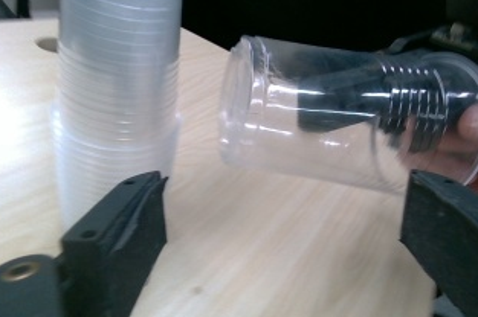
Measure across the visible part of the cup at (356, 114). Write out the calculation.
Actual size ≈ 5.6 cm
Edges: (351, 183), (362, 52)
Size in the image = √((362 − 351)² + (183 − 52)²) = 131 px
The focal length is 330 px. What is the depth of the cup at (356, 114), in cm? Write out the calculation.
Depth = focal length × actual size / size in the image = 330 × 5.6 / 131 = 14.1 cm
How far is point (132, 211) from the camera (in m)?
0.079
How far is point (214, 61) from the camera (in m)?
0.543
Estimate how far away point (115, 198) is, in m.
0.081
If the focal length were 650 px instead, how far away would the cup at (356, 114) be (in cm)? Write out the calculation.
Depth = focal length × actual size / size in the image = 650 × 5.6 / 131 = 27.8 cm
